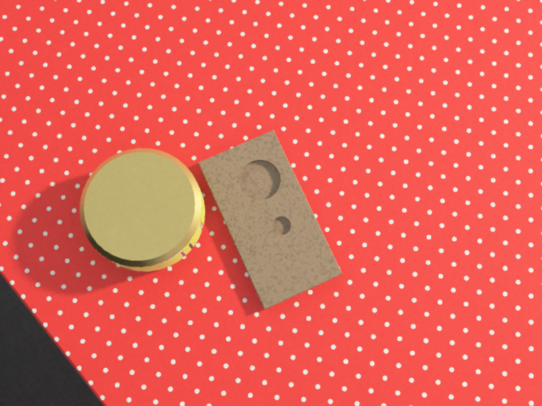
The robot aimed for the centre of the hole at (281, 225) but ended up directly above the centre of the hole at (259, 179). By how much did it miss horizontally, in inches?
approximately 1.5 in

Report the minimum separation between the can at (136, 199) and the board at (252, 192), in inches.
approximately 0.3 in

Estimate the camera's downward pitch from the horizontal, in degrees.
approximately 78 degrees

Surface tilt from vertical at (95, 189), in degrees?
approximately 90 degrees

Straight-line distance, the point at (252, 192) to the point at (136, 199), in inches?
approximately 3.4 in

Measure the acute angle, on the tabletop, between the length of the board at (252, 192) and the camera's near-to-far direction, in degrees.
approximately 26 degrees

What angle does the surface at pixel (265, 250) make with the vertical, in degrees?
approximately 90 degrees

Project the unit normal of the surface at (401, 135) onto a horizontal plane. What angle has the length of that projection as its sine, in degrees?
approximately 0 degrees

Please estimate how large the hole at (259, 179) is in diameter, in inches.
approximately 1.2 in

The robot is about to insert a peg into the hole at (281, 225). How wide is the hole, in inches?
approximately 0.5 in

